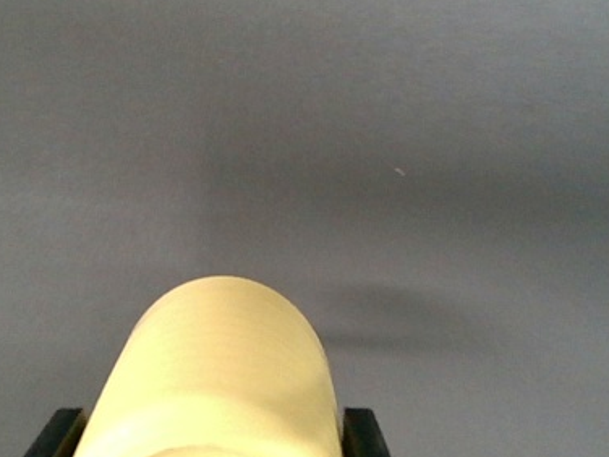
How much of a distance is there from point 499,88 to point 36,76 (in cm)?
20.4

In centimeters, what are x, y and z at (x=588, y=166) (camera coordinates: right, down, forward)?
(12.1, -2.7, 28.1)

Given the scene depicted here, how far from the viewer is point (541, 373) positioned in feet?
0.950

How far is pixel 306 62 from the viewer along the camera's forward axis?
0.274 m

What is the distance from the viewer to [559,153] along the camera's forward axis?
0.921 feet

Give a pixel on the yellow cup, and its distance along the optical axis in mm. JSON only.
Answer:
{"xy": [212, 441], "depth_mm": 117}

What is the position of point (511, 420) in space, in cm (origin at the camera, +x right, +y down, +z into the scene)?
(9.2, 8.6, 29.1)

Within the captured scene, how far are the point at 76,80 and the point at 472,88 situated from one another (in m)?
0.174

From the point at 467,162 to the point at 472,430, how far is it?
12.0 centimetres

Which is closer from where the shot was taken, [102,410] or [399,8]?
[102,410]

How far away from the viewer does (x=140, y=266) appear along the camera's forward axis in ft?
0.921

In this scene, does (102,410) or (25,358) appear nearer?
(102,410)

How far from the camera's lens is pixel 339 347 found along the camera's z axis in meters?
0.286

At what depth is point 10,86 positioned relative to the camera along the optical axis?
272 millimetres

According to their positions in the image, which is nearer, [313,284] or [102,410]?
[102,410]

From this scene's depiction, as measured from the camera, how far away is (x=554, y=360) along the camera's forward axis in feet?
0.949

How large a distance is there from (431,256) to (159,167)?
0.127m

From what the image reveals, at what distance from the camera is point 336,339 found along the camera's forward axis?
0.938ft
